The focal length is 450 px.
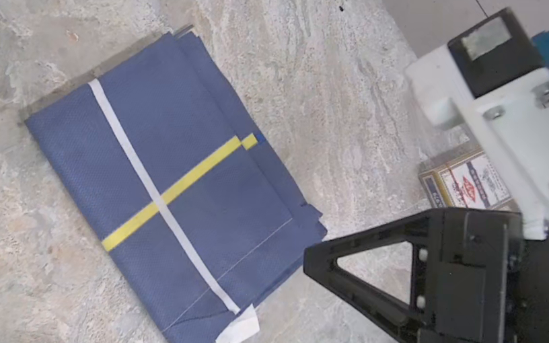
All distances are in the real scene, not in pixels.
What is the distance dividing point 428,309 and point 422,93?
0.305 feet

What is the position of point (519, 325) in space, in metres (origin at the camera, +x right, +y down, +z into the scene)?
(0.092, 0.058, 0.219)

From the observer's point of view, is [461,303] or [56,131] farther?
[56,131]

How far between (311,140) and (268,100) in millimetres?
53

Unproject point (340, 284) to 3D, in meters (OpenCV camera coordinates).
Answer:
(0.030, 0.056, 0.258)

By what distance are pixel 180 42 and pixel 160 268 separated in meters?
0.182

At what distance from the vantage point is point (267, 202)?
393mm

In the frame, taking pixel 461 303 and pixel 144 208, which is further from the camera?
pixel 144 208

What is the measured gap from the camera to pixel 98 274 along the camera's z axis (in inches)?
12.23

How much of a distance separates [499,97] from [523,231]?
0.053 m

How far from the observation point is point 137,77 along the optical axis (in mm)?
347

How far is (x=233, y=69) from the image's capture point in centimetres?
41.5

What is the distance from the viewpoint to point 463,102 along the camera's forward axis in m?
0.233

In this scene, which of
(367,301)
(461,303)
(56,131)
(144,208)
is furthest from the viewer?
(144,208)

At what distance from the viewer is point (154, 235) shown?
332 millimetres

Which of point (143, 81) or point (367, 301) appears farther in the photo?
point (143, 81)

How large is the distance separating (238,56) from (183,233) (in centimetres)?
16.6

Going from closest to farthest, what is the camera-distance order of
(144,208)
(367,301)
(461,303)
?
(461,303)
(367,301)
(144,208)

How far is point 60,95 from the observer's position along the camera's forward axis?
1.057ft

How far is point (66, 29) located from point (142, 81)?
0.074m

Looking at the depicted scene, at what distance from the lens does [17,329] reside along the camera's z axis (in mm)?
270

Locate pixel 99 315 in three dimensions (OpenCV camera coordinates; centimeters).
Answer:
(-12.5, 9.8, 30.4)

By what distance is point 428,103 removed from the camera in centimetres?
24.3
